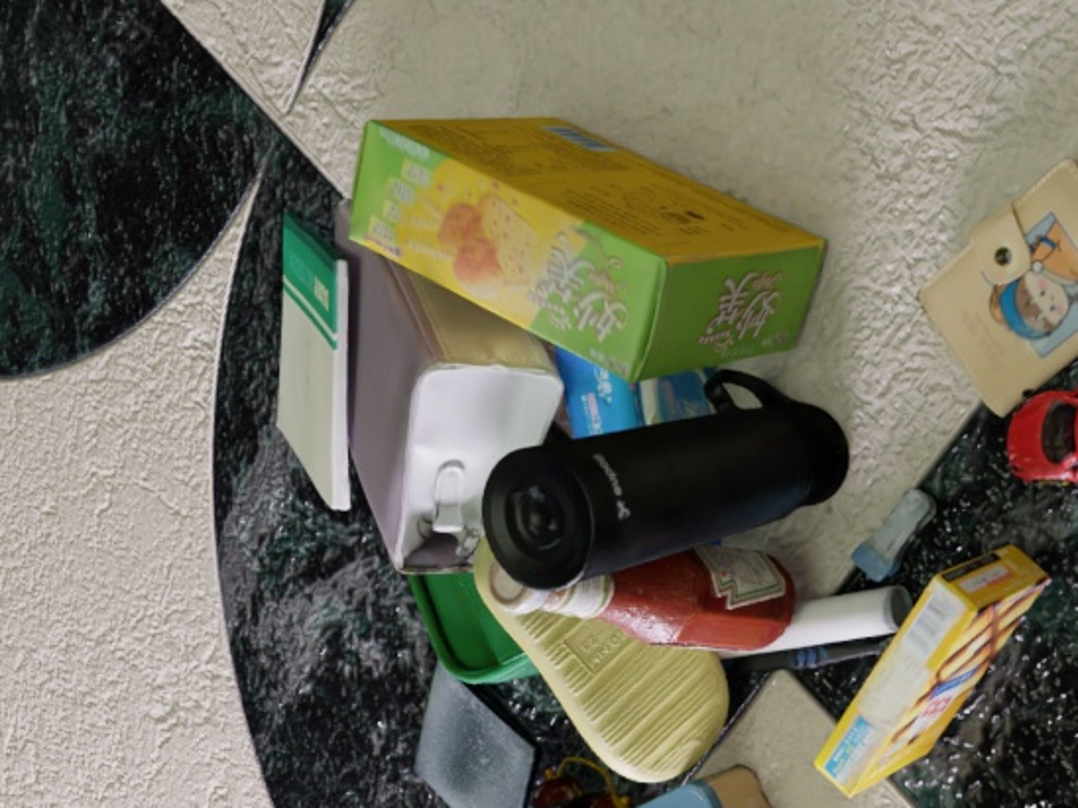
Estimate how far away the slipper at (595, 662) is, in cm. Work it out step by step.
Edge pixels: (475, 584), (730, 704)
True size across the line of sight ≈ 16.7 cm
Apparent size = √((730 - 475)² + (704 - 584)²) = 282 px
Focal length ≈ 1810 px
Depth = focal length · true size / apparent size = 1810 · 16.7 / 282 = 107.2 cm
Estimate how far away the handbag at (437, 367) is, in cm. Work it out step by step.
Edge pixels: (347, 206), (460, 567)
True size across the line of sight ≈ 22.4 cm
Apparent size = √((460 - 347)² + (567 - 206)²) = 378 px
Depth = focal length · true size / apparent size = 1810 · 22.4 / 378 = 107.3 cm
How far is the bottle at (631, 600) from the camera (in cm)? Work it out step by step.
Edge pixels: (491, 599), (794, 599)
True size across the line of sight ≈ 16.2 cm
Apparent size = 794 - 491 = 303 px
Depth = focal length · true size / apparent size = 1810 · 16.2 / 303 = 96.8 cm
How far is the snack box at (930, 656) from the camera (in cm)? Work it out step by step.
Edge pixels: (1016, 545), (843, 794)
True size across the line of sight ≈ 16.3 cm
Apparent size = √((1016 - 843)² + (794 - 545)²) = 303 px
Depth = focal length · true size / apparent size = 1810 · 16.3 / 303 = 97.4 cm
